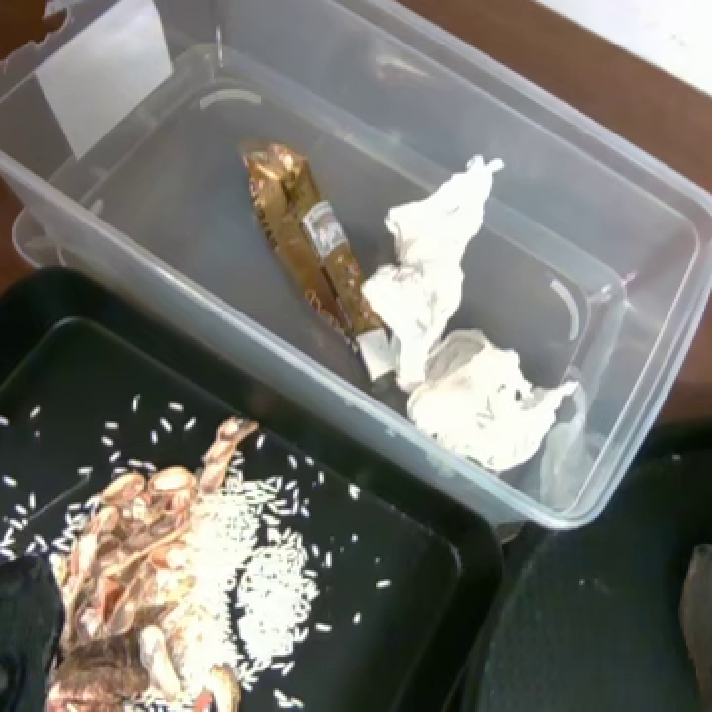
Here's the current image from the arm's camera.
(1) Looking at this frame, should the TCP go left to align with the scraps at [188, 554]?
[A] No [B] Yes
Solution: [B] Yes
(2) Looking at this frame, should the TCP go left to align with the wrapper at [301, 226]?
[A] Yes [B] No
Solution: [A] Yes
(3) In gripper-forward terms, how far away is the scraps at [188, 554] from the tips?
[A] 7.8 cm [B] 16.2 cm [C] 1.8 cm [D] 3.7 cm
Solution: [B] 16.2 cm
(4) How far ahead along the tool axis is the wrapper at [301, 226] from the TCP?
[A] 28.5 cm [B] 16.4 cm
Solution: [A] 28.5 cm
